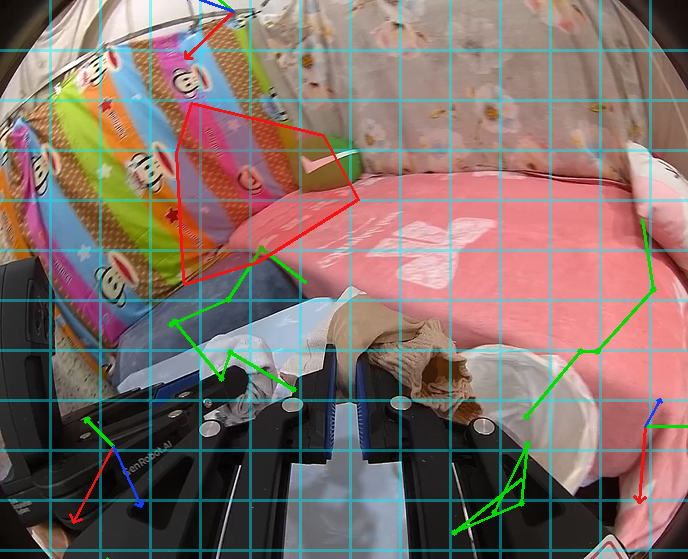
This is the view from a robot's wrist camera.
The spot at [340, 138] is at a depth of 119.1 cm.
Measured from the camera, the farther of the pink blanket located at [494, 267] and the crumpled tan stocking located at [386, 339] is the pink blanket.
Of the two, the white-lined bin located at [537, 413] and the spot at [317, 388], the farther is the white-lined bin located at [537, 413].
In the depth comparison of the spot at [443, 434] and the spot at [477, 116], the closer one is the spot at [443, 434].
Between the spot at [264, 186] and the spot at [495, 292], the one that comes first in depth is the spot at [495, 292].
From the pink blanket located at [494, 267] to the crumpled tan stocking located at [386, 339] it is 39.9 cm.
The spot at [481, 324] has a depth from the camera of 34.7 cm.
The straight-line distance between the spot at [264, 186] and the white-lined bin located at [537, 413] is 129.0 cm.
